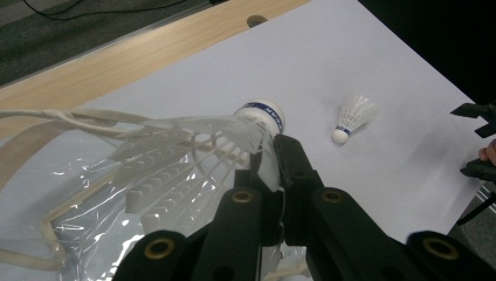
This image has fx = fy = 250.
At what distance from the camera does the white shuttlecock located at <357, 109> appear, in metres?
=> Around 0.412 metres.
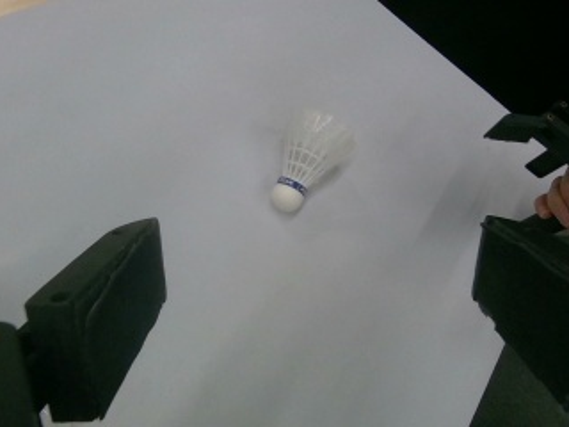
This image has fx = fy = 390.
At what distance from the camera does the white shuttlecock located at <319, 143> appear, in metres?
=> Around 0.305 metres.
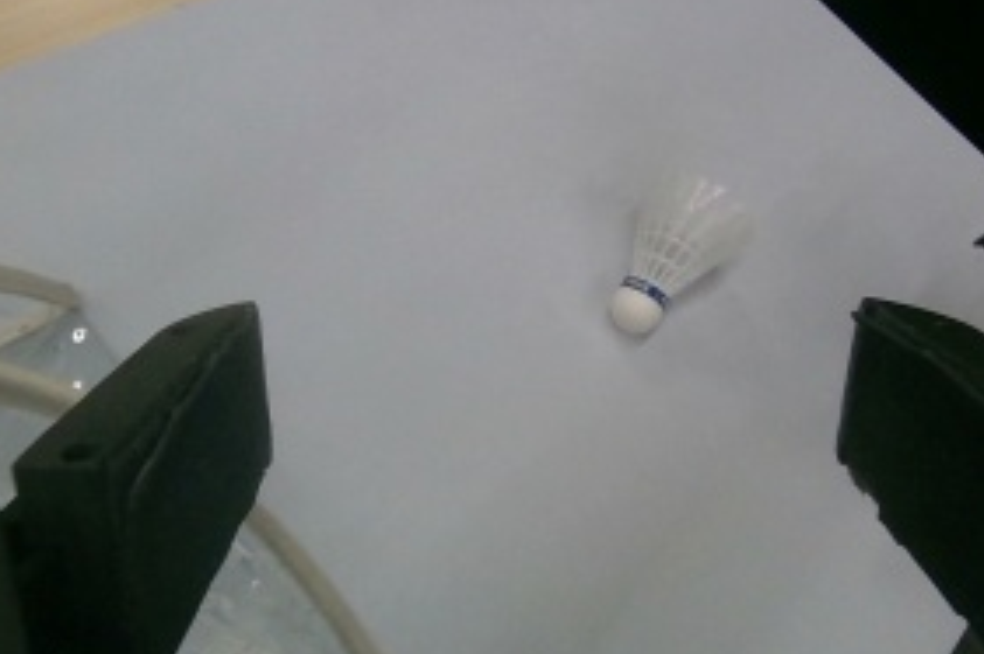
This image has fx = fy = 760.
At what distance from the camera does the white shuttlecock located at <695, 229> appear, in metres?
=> Around 0.372 metres.
